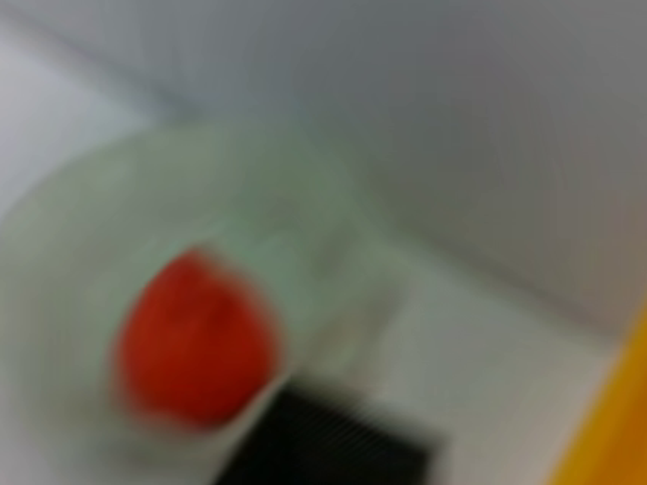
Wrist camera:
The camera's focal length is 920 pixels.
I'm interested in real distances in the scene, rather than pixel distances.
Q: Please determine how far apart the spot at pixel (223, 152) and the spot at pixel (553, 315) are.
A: Around 8.8 inches
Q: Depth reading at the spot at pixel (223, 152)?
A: Around 22.7 inches
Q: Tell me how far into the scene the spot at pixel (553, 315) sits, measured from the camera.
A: Around 20.4 inches
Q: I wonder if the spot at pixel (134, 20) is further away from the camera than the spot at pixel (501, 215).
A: Yes
